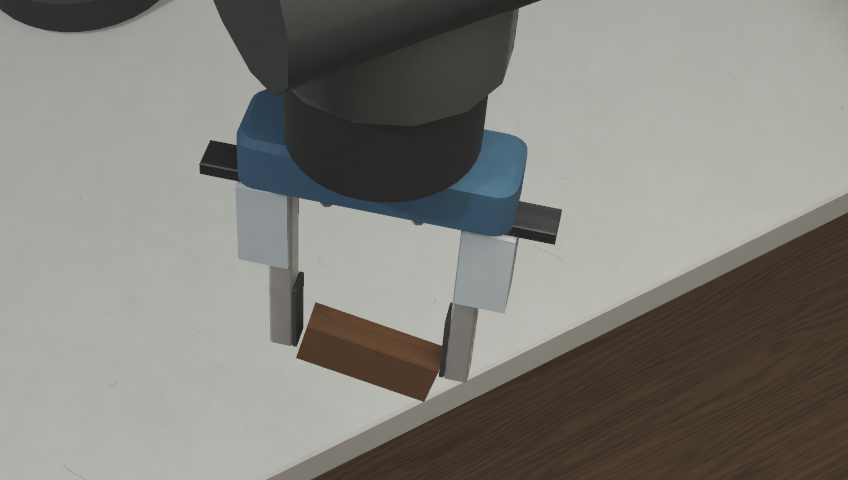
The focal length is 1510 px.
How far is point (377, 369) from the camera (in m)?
0.621
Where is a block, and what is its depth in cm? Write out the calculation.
Location: (370, 352)
Edge pixels: (306, 330), (436, 375)
Apparent size = sqrt((436 - 306)**2 + (375 - 330)**2) = 138 px
Real size ~ 5.6 cm
Depth = focal length * real size / apparent size = 1510 * 5.6 / 138 = 61.3 cm
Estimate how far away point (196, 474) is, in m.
0.833
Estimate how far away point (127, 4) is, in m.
1.017
